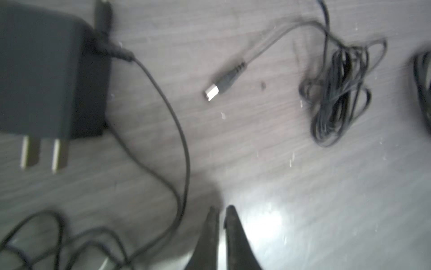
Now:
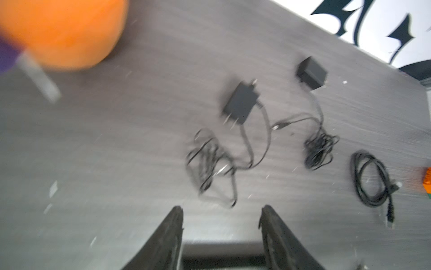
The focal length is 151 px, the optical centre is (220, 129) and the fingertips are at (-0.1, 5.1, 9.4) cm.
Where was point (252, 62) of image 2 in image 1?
out of view
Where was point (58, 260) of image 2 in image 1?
out of view
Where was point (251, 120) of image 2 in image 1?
[138, 104]
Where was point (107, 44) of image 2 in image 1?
out of view
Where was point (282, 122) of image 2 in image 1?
[229, 67]
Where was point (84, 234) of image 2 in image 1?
out of view
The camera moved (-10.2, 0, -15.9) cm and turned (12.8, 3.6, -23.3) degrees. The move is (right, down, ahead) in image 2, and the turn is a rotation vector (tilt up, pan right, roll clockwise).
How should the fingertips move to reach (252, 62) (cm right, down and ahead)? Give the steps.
Match in image 1: out of view, so can't triangulate
Estimated depth ≈ 27.5 cm
Right of the camera ≈ 5.8 cm
Down from the camera ≈ -11.3 cm
Offset = (right, down, depth) − fingertips = (5.8, -11.3, 27.5) − (-0.1, 5.1, 9.4) = (5.9, -16.4, 18.1) cm
Between the fingers? no
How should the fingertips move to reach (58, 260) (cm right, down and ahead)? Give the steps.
Match in image 1: out of view, so can't triangulate
Estimated depth ≈ 15.4 cm
Right of the camera ≈ -16.6 cm
Down from the camera ≈ 12.5 cm
Offset = (right, down, depth) − fingertips = (-16.6, 12.5, 15.4) − (-0.1, 5.1, 9.4) = (-16.5, 7.4, 6.0) cm
Between the fingers? no
